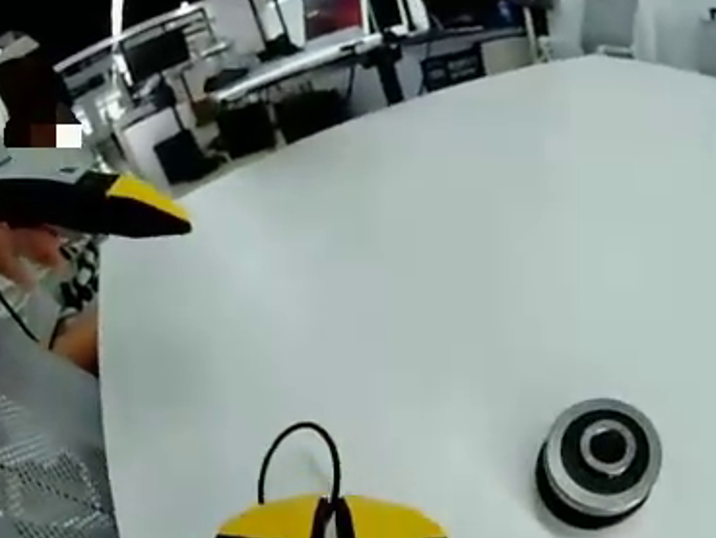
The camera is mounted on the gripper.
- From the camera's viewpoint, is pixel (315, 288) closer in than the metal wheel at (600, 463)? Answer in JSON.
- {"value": false}
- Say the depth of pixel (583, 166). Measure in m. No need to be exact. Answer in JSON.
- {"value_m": 0.29}
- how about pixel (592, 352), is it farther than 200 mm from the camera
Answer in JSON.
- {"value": false}
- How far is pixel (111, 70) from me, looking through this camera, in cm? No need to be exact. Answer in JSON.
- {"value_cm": 383}
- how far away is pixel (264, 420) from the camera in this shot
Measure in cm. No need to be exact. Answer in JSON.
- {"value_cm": 17}
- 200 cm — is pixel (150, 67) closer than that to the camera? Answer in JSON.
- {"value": false}
